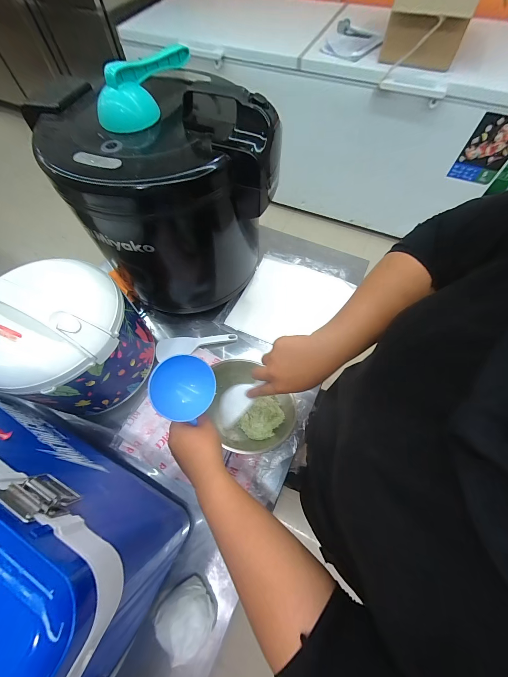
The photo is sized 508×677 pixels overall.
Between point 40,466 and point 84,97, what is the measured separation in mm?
590

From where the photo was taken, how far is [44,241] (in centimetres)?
186.2

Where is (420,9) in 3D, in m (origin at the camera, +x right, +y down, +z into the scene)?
(0.670, -1.325, 1.084)

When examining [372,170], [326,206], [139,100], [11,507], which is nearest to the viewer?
[11,507]

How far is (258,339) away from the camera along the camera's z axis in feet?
2.18

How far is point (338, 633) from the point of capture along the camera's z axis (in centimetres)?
28.6

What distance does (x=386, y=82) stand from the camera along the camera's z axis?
125.7 cm

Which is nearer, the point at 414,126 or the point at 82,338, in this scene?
the point at 82,338

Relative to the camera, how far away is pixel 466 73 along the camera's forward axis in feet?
3.92

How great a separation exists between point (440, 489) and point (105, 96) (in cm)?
62.3

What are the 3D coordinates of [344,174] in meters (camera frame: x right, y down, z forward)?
(0.577, -1.045, 1.712)

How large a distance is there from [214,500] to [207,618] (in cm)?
24.4

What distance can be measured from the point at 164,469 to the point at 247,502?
0.23 metres

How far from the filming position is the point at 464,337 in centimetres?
22.0

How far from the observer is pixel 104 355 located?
434 mm

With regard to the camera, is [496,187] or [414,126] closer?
[414,126]

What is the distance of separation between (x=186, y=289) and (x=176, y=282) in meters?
0.03

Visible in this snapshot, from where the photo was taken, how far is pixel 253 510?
1.094 feet

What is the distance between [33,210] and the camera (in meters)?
1.72

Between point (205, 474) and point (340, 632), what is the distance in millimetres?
218

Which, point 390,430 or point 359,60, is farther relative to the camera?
point 359,60

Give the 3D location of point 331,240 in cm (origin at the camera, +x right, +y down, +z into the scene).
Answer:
(58.8, -74.5, 204.1)

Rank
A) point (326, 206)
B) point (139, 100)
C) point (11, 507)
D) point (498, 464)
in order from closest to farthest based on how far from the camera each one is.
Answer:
1. point (498, 464)
2. point (11, 507)
3. point (139, 100)
4. point (326, 206)
